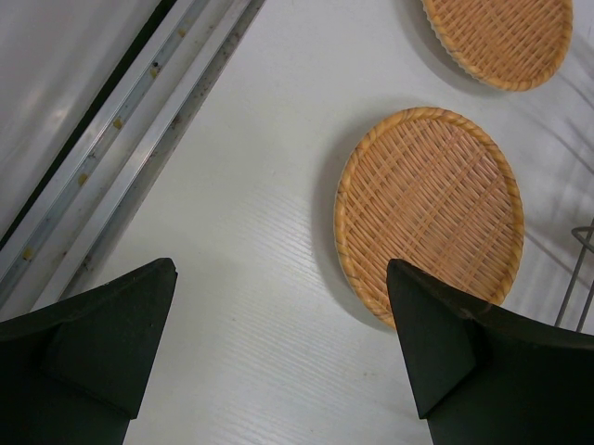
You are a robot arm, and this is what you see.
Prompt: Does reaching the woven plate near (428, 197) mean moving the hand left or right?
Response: right

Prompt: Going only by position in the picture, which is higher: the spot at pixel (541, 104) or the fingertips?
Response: the spot at pixel (541, 104)

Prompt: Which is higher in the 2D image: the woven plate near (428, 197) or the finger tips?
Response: the woven plate near (428, 197)

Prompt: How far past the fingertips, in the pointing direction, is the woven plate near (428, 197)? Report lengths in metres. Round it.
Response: 0.12

